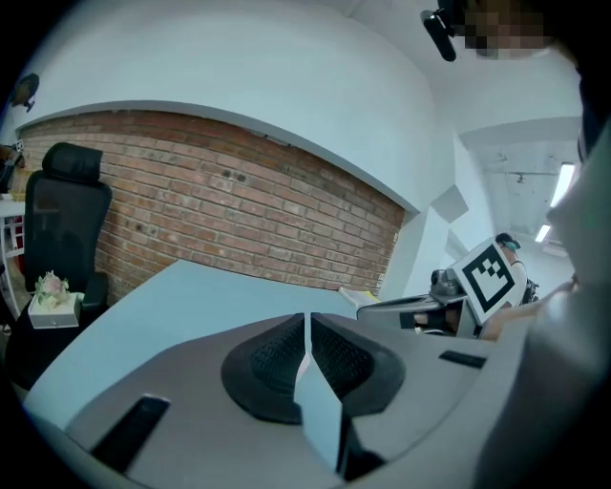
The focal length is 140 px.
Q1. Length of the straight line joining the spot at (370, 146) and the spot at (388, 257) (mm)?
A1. 739 mm

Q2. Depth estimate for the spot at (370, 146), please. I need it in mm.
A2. 631 mm

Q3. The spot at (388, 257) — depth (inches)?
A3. 38.1 in

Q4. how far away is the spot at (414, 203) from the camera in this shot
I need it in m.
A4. 0.797 m

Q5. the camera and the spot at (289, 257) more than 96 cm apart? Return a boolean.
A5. false

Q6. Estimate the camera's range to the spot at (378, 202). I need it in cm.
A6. 86.5 cm

